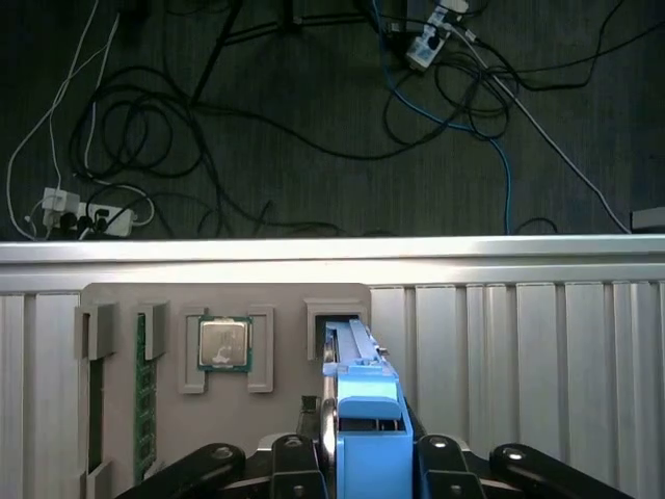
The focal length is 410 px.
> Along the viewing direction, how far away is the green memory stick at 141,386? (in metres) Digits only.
0.270
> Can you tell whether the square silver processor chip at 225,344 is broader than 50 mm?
No
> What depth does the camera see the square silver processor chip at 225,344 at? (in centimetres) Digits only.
28.2
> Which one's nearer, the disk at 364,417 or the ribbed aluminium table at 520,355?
disk
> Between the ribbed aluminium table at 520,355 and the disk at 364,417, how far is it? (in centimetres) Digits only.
23.9
